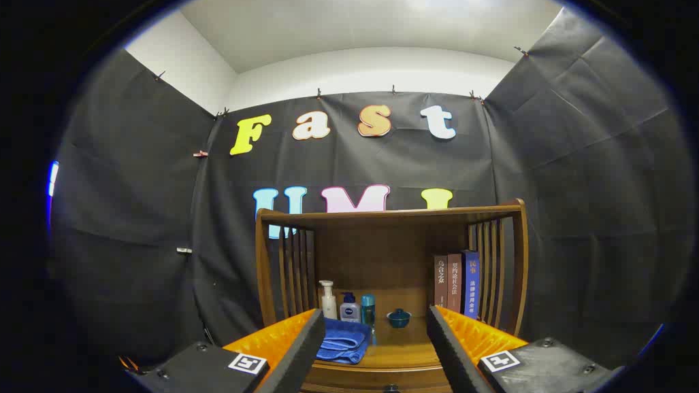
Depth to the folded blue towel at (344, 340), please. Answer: 398 millimeters or so.
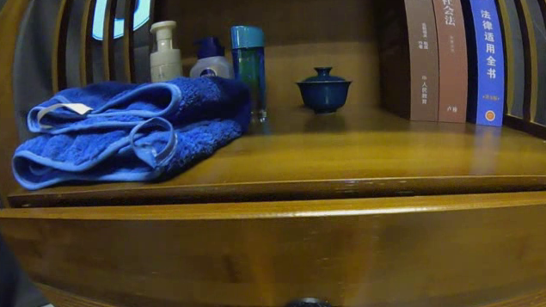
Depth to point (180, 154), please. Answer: 158 millimeters or so.
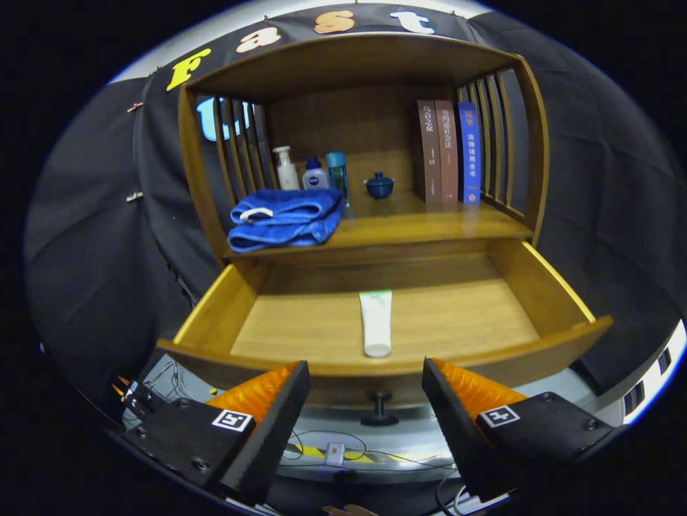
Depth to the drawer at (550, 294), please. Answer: 222 millimeters or so.
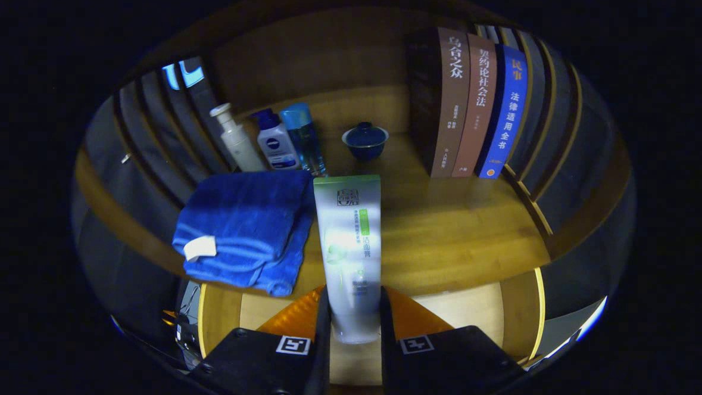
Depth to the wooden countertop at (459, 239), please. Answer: 204 millimeters or so.
